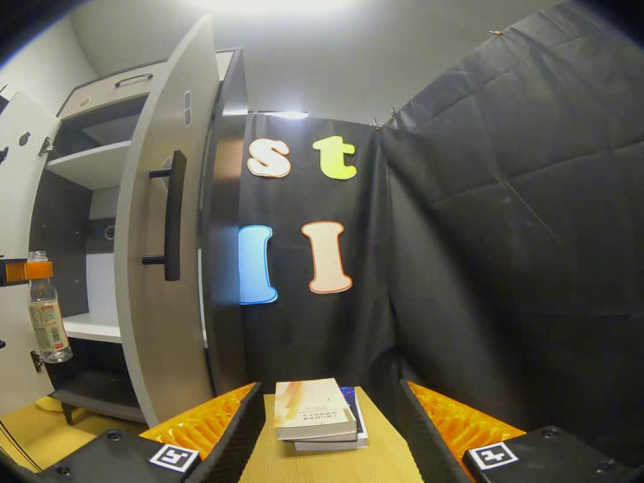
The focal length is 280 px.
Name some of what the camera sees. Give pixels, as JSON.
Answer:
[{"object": "bottle", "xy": [48, 310]}]

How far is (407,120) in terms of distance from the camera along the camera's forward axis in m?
1.10

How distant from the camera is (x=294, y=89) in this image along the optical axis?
132.1cm

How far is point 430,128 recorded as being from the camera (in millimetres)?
946

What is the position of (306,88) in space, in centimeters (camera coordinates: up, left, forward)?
(98.4, 8.9, 132.6)

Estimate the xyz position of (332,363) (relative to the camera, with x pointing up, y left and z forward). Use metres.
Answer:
(-0.534, -0.041, 0.971)

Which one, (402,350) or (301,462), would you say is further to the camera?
(402,350)

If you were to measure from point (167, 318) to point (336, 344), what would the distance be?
833mm

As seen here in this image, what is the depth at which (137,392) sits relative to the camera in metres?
0.18

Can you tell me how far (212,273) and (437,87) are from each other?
1.11 metres

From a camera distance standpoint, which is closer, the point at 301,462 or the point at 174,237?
the point at 174,237

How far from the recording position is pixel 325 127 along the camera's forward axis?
1.29 metres

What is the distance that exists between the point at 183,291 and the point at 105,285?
0.58m

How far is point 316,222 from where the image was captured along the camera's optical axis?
1108mm

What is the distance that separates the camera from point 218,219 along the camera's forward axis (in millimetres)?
525

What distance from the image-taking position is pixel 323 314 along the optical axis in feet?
3.31

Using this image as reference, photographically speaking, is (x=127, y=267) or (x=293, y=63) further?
(x=293, y=63)

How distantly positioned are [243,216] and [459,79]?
103.3 centimetres
